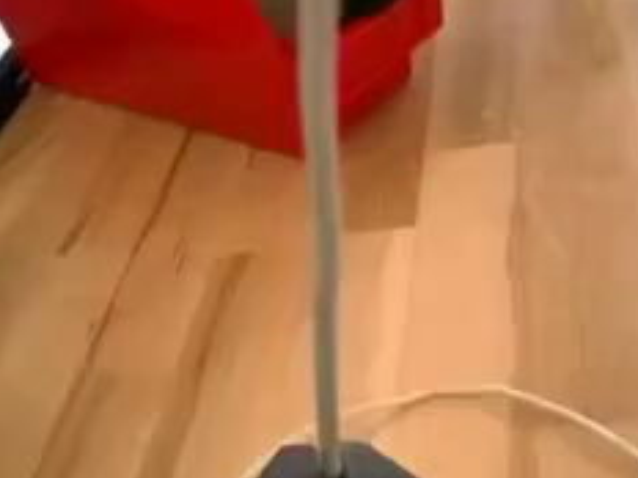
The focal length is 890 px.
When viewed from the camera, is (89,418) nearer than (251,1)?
Yes

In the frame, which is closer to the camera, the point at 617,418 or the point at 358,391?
the point at 617,418

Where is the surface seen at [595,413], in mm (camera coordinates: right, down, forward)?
(84, 54, 278)

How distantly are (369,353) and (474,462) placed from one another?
64mm

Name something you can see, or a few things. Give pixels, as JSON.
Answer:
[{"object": "cord", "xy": [323, 405]}]

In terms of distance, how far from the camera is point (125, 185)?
46.6 centimetres

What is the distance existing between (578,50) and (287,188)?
0.523ft

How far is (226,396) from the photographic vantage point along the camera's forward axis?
321mm

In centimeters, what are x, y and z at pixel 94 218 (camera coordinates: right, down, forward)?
(-11.4, -1.0, 44.7)

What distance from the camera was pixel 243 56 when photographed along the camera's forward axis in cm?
41.3

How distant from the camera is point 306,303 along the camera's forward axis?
35.3cm

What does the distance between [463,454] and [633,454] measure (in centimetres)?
4.9

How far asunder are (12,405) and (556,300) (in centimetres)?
21.4

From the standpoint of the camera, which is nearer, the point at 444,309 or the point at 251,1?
the point at 444,309

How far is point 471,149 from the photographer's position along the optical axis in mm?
414

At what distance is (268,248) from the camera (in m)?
0.390

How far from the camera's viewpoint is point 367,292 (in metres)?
0.350

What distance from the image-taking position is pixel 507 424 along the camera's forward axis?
282mm
